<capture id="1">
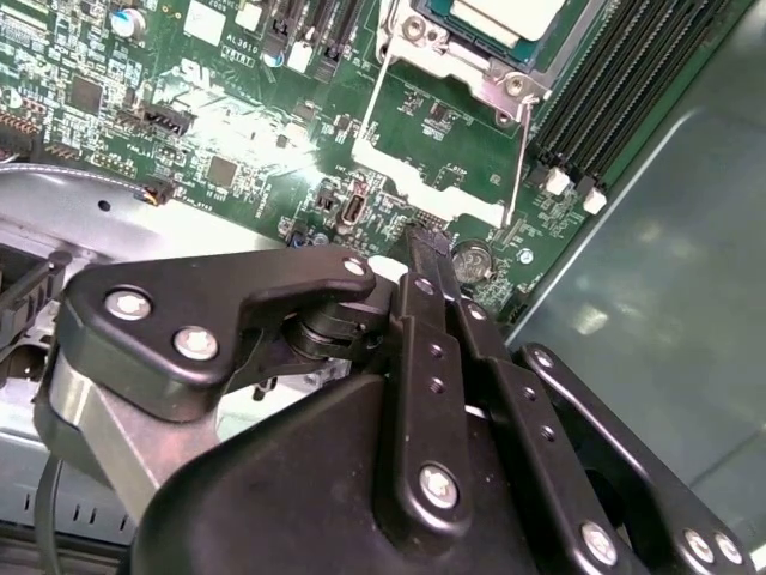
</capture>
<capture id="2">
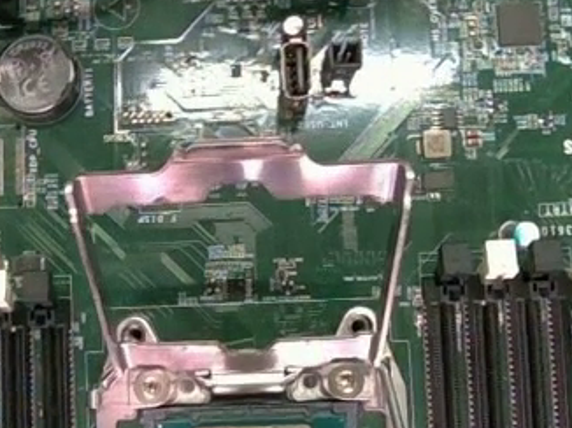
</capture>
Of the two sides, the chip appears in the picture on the right.
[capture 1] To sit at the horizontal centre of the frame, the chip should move right.
